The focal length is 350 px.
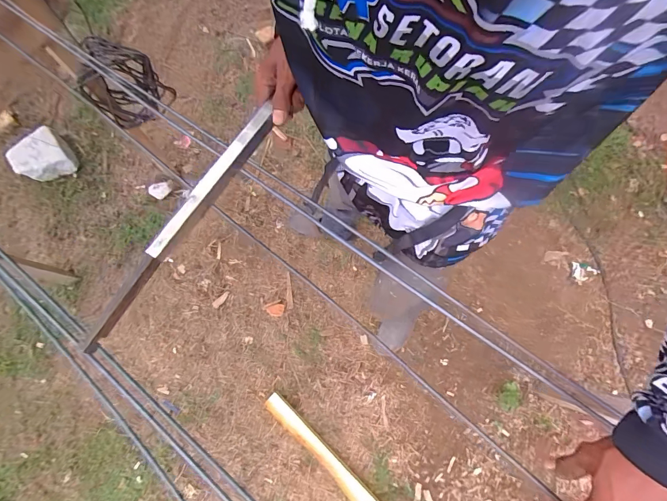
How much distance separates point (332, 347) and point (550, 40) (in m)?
1.155

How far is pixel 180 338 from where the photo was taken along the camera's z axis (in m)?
1.270

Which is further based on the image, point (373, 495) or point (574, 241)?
point (574, 241)

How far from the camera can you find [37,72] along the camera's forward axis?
867mm

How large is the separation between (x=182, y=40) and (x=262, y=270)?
1.150m

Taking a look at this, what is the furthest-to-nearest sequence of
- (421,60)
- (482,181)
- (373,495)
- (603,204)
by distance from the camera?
(603,204) → (373,495) → (482,181) → (421,60)

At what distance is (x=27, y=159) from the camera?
1368 mm

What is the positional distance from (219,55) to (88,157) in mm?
718

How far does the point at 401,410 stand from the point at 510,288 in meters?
0.567

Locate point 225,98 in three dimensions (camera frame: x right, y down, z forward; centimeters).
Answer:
(-47.2, -66.2, 153.1)

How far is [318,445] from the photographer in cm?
108.5

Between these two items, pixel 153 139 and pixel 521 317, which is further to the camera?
pixel 153 139

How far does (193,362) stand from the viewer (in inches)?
49.06

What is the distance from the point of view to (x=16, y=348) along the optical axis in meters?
1.250

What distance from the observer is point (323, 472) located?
111.3 centimetres

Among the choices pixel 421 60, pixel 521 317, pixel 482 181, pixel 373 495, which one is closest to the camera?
pixel 421 60

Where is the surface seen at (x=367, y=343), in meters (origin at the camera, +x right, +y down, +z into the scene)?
(0.118, 0.327, 1.229)

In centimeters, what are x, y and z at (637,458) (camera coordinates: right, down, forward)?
(26.7, 18.2, 30.7)

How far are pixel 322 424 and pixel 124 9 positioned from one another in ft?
6.564

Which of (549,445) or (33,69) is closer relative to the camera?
(33,69)

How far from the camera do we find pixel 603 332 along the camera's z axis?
3.982ft

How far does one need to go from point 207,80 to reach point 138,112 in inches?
22.67

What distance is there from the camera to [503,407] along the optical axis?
3.656ft
